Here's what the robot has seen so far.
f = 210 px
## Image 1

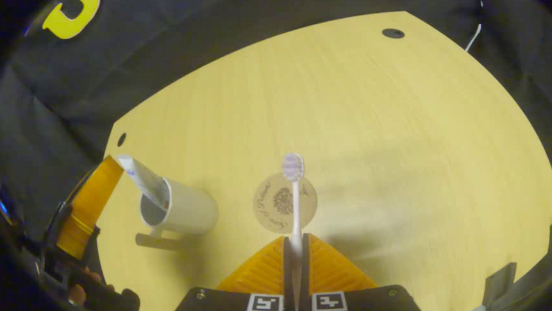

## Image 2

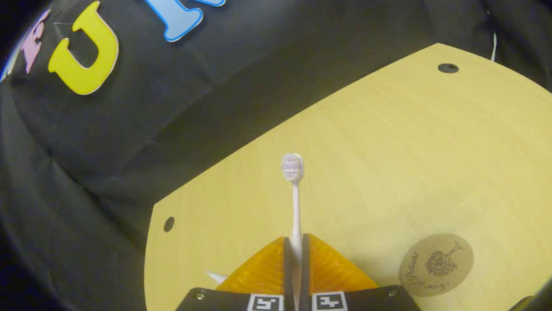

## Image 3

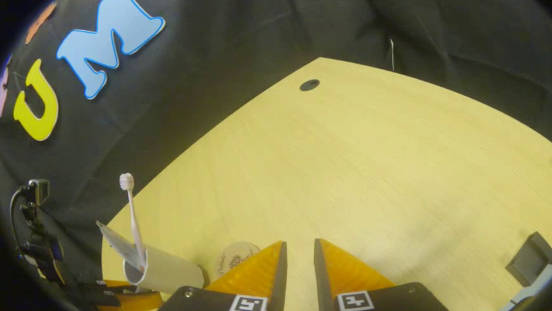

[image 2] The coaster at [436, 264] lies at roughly 15.9 cm from the camera.
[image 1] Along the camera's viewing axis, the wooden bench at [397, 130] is 27.7 cm out.
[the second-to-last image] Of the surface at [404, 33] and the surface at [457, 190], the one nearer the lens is the surface at [457, 190].
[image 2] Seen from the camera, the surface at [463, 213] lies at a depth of 17.8 cm.
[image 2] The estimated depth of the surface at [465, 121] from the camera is 25.3 cm.
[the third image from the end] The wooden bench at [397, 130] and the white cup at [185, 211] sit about 33.1 cm from each other.
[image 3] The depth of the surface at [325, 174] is 30.1 cm.
